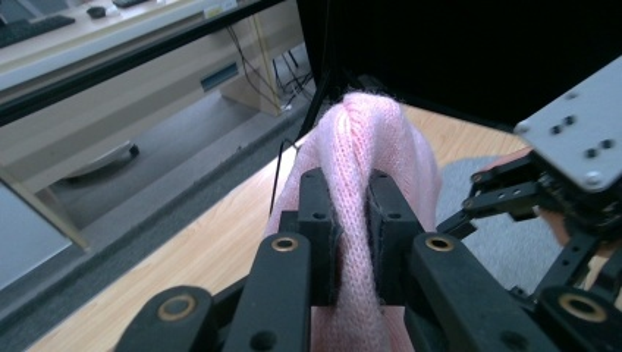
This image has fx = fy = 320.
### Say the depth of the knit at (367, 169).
9.8 cm

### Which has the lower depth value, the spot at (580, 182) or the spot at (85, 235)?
the spot at (580, 182)

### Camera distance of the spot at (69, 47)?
105.0 cm

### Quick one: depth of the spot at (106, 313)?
44.7 cm

